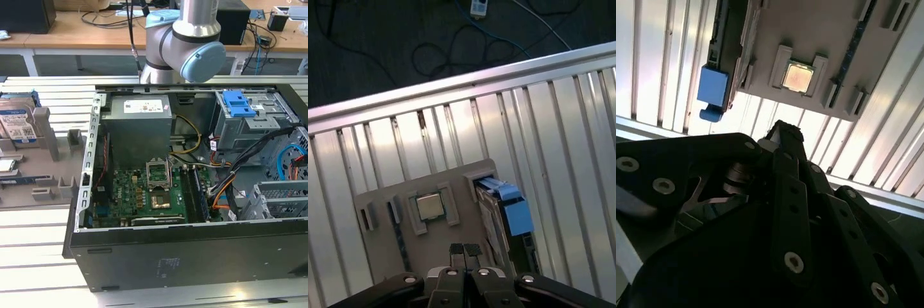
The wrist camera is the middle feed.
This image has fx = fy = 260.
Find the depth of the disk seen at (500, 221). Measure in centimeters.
It's about 22.7cm away.

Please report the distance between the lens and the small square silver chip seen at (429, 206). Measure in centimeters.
The camera is 34.7cm from the small square silver chip seen at (429, 206).

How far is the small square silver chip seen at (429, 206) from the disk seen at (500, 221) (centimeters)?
Estimated: 14.4cm.

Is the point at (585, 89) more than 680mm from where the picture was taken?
no

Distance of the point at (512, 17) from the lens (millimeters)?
Somewhere near 1256mm.

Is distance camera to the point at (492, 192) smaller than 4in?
no

